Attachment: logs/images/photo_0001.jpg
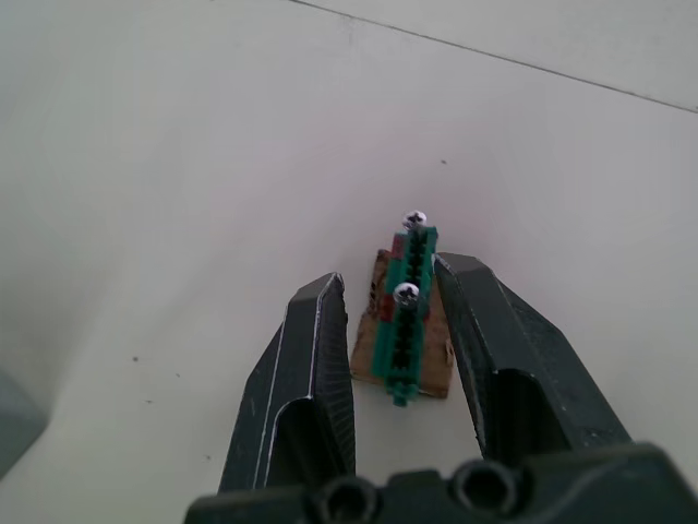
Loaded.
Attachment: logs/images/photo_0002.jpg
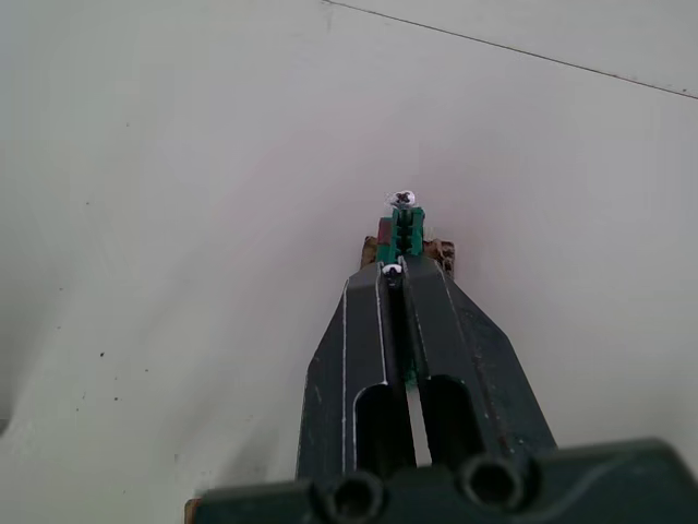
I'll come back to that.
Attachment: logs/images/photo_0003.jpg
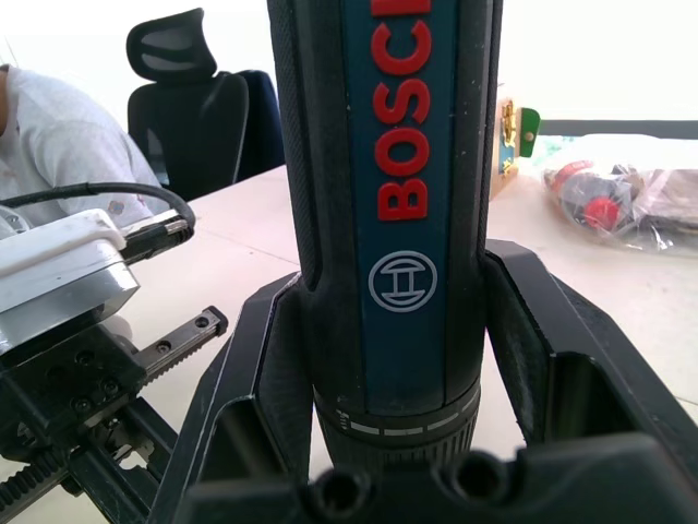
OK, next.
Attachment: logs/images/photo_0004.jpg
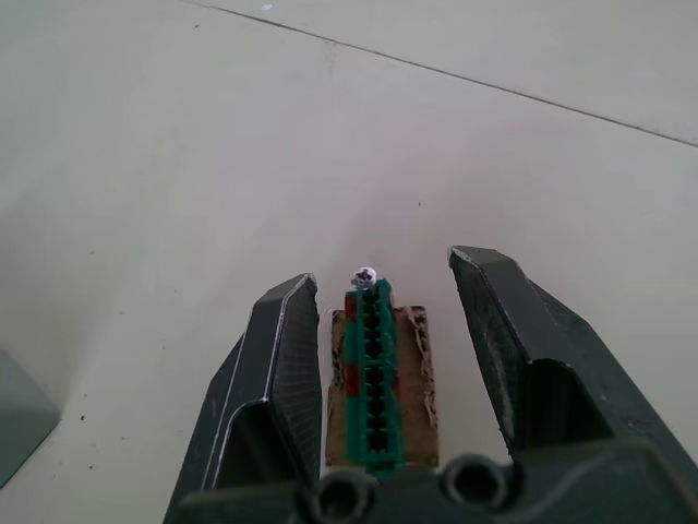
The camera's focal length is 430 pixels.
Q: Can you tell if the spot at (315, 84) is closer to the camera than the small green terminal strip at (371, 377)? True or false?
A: False
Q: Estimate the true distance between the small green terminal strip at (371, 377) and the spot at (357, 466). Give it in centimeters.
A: ~1.9 centimetres
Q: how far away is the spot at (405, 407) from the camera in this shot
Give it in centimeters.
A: ~10.3 centimetres
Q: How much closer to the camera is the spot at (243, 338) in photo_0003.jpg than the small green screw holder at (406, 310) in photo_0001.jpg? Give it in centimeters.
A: 3.9 centimetres
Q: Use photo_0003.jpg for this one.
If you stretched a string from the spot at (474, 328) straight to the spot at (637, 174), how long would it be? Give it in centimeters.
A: ~41.6 centimetres
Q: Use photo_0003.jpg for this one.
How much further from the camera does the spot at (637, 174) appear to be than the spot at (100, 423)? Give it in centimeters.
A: ~27.0 centimetres
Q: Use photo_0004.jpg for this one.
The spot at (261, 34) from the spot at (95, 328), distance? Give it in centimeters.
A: ~14.8 centimetres
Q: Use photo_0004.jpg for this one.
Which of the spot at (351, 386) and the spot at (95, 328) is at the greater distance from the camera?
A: The spot at (95, 328)
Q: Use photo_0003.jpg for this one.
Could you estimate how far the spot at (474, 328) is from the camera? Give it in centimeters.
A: ~8.2 centimetres
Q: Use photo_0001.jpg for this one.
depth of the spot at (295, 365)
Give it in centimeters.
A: ~6.7 centimetres
